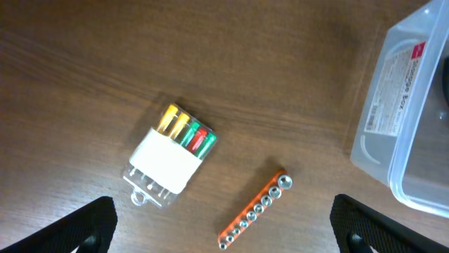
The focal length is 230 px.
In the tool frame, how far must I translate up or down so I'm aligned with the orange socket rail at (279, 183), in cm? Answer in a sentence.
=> The up/down offset of the orange socket rail at (279, 183) from the tool axis, in gripper coordinates, is 10.0 centimeters down.
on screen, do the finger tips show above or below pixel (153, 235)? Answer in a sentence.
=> In the photo, the finger tips are above pixel (153, 235).
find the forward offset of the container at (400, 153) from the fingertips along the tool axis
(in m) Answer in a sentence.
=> Counting only the direction the gripper points, the container at (400, 153) is ahead of the jaw tips by 0.076 meters.
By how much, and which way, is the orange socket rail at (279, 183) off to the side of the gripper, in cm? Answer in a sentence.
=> The left/right displacement of the orange socket rail at (279, 183) relative to the tool tip is 6.2 centimeters right.
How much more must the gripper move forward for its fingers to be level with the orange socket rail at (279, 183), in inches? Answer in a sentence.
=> Only counting the approach direction, the orange socket rail at (279, 183) is forward of the fingertip plane by 5.3 inches.
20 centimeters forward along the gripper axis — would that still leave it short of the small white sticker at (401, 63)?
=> no
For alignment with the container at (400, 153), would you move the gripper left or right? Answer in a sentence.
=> Relative to the end effector, the container at (400, 153) falls on the right.
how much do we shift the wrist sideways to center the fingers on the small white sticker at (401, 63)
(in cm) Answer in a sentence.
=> Centering the tool tip on the small white sticker at (401, 63) calls for a sideways translation of 15.8 centimeters right.
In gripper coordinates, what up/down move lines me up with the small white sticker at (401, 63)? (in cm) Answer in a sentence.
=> In the gripper's own frame, the vertical correction needed to align with the small white sticker at (401, 63) is 3.4 centimeters up.
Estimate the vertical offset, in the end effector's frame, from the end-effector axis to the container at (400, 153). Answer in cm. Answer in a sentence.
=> The up/down offset of the container at (400, 153) from the tool axis, in the gripper's frame, is 2.2 centimeters down.
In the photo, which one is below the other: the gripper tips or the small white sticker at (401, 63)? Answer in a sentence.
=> The gripper tips appear below the small white sticker at (401, 63) in the photo.
